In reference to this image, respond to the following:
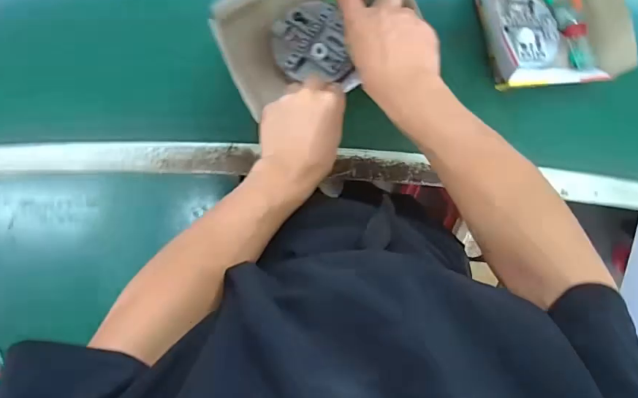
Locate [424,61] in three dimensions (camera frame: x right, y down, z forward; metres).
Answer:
(0.097, -0.127, 0.391)

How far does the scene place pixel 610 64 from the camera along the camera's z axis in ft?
1.62

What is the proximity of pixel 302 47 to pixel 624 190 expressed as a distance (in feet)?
1.69

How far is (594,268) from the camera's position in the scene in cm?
27.8

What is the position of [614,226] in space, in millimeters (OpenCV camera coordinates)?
(995, 67, 1267)

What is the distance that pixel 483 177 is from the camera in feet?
1.06

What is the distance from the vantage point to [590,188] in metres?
0.58

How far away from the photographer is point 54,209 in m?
0.57

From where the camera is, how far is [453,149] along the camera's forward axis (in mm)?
345

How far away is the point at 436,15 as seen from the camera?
55.0cm

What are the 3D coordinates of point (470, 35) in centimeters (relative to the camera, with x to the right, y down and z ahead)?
(19.9, -21.5, 53.5)

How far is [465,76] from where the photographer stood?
54.2cm

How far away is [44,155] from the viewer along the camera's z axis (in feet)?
1.82

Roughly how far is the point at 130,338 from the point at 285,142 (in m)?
0.23
